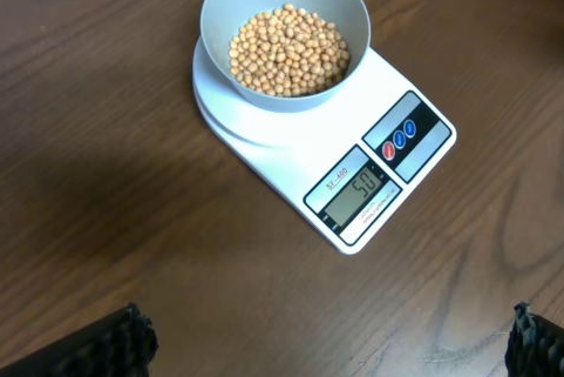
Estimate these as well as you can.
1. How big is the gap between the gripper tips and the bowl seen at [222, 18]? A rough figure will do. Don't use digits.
two hundred seventy millimetres
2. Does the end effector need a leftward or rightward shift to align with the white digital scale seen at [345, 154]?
right
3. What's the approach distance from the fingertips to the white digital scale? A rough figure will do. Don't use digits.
two hundred thirty-one millimetres
